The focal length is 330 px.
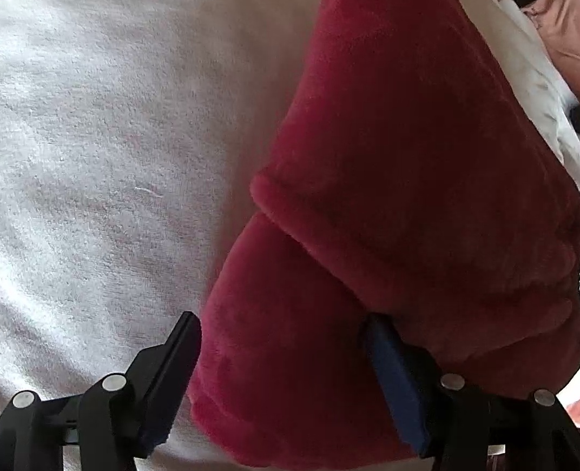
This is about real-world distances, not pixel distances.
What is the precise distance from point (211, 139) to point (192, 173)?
25mm

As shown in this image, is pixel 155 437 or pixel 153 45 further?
pixel 153 45

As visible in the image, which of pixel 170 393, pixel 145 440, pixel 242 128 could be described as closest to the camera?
pixel 145 440

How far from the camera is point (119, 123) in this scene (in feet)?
0.584

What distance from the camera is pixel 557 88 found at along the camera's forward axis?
1.651 feet

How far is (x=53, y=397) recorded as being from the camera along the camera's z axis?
142mm

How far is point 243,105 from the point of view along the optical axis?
20.7cm

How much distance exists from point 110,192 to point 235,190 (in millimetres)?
75

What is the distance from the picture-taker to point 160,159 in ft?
0.604

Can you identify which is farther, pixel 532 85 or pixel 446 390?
pixel 532 85

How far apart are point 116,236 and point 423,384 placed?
6.55 inches

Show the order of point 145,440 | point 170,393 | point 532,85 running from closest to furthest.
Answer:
point 145,440
point 170,393
point 532,85

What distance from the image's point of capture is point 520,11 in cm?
104.9

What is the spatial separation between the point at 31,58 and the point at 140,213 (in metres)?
0.148

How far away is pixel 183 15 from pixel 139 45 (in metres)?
0.043

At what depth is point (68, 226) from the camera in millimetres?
162

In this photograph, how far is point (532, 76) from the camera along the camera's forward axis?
1.493ft

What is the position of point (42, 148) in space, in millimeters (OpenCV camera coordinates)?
(-151, -53, 160)

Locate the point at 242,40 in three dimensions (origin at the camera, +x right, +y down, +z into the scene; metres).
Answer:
(-0.034, -0.142, 0.214)

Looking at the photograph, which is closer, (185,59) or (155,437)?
(155,437)

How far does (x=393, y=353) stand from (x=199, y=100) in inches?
7.16

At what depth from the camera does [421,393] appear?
0.074 m

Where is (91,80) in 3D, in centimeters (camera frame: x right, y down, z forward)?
(-12.8, -10.1, 17.4)
